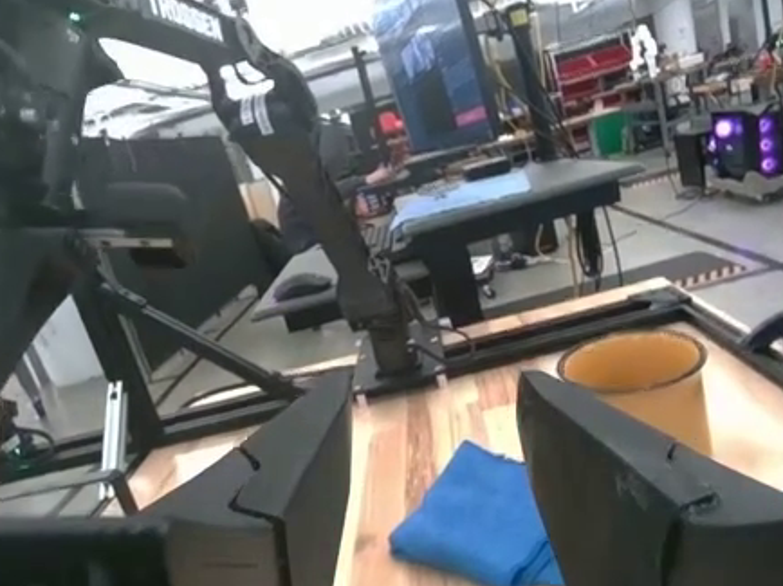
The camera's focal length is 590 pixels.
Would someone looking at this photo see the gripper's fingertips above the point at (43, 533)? Yes.
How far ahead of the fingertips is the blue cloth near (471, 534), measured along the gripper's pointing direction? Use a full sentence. In the gripper's forward direction, the gap from the tips to the blue cloth near (471, 534) measures 0.257 m.
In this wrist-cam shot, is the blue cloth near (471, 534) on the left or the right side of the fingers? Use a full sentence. With respect to the fingers, the blue cloth near (471, 534) is located on the right.
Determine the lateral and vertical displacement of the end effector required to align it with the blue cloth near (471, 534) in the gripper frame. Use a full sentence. The alignment correction needed for the blue cloth near (471, 534) in the tool frame is 0.060 m to the right and 0.275 m down.
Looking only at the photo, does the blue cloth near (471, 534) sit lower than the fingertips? Yes.
